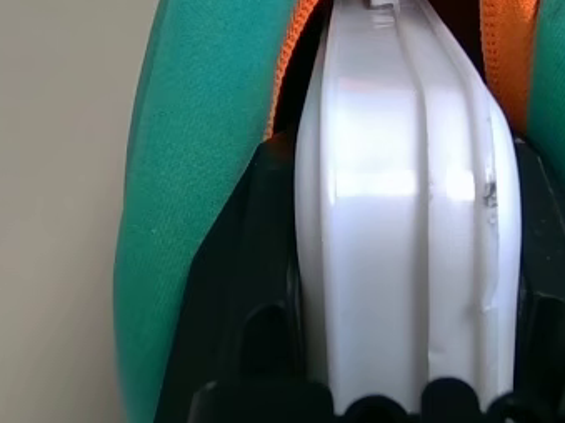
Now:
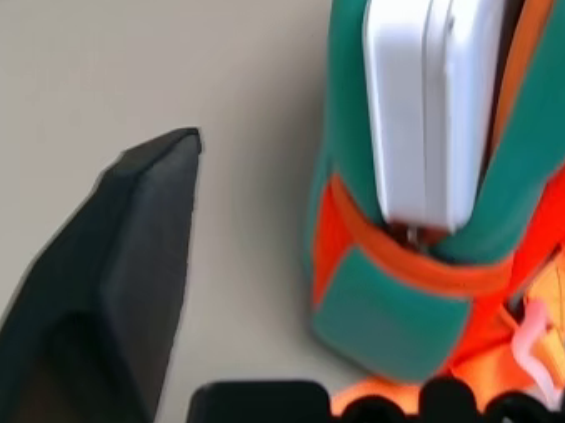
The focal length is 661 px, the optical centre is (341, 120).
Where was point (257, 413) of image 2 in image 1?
on the gripper
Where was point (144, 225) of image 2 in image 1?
on the gripper
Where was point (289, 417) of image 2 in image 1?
on the gripper
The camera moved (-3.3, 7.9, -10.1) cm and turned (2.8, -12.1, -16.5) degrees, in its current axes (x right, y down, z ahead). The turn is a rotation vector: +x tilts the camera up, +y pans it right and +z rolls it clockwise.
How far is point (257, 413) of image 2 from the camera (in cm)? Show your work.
In image 1: it moves with the camera, so can't triangulate
Depth ≈ 6.5 cm
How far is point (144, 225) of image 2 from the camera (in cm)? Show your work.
In image 1: it moves with the camera, so can't triangulate
Depth ≈ 9.5 cm
